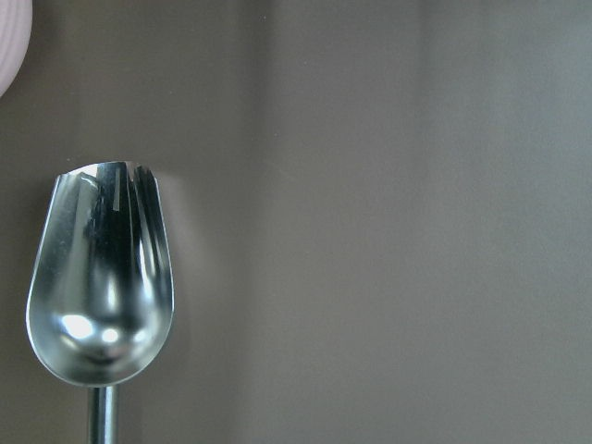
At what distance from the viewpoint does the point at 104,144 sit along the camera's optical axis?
30.3cm

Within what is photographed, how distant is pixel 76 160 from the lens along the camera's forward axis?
0.305 meters

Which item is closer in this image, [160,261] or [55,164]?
[160,261]

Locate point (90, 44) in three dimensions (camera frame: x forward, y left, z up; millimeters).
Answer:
(298, 144, 123)

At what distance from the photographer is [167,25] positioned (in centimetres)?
29.5

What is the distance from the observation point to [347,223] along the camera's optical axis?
298 mm

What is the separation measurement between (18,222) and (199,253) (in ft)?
0.444

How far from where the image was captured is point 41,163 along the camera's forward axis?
0.306 metres

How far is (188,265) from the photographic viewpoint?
306 millimetres

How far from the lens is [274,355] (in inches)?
12.09

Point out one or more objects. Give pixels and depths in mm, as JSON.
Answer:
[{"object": "steel scoop", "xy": [103, 296], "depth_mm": 285}]

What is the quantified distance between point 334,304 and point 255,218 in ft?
0.270

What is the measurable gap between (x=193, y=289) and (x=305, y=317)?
83 mm

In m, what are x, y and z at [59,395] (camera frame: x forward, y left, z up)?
(0.318, 0.177, -0.130)

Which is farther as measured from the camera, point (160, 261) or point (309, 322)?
point (309, 322)

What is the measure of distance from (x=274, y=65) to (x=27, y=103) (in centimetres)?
17.8

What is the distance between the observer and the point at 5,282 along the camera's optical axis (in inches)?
12.38
